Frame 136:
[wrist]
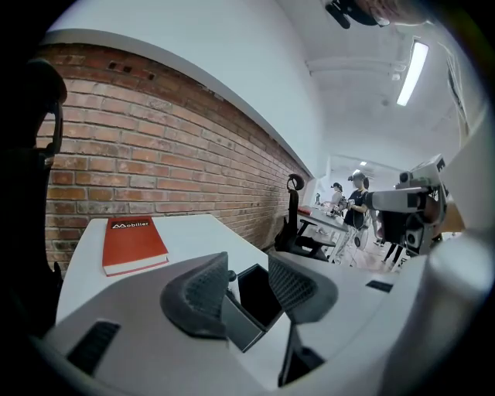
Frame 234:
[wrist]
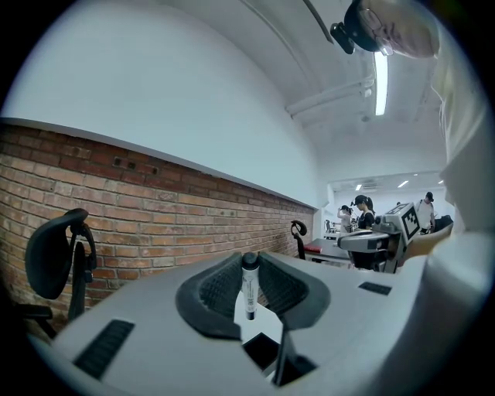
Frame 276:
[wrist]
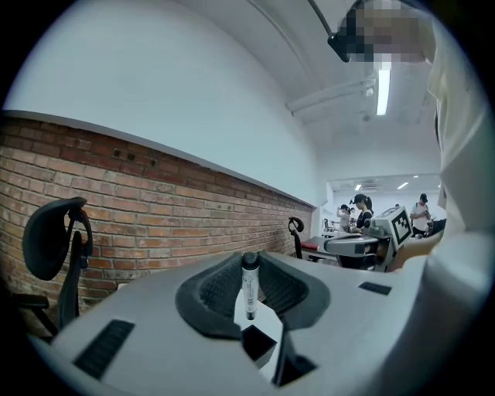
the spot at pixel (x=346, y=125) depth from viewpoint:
1.84 m
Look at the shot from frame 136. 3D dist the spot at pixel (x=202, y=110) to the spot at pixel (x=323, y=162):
2.72 m
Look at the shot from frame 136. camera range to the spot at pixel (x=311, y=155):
1.76 m
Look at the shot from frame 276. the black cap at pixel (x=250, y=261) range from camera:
0.10 m
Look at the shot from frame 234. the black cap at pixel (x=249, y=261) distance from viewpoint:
0.10 m
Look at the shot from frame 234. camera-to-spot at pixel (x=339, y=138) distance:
2.25 m
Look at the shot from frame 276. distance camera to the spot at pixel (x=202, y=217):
0.68 m
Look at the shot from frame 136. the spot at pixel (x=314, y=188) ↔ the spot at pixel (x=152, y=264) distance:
2.93 m
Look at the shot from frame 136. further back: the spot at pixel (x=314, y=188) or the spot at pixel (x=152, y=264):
the spot at pixel (x=314, y=188)
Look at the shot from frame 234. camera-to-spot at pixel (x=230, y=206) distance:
0.82 m
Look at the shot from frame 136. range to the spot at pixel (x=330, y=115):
2.16 m
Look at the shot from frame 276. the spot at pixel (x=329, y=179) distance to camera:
2.39 m
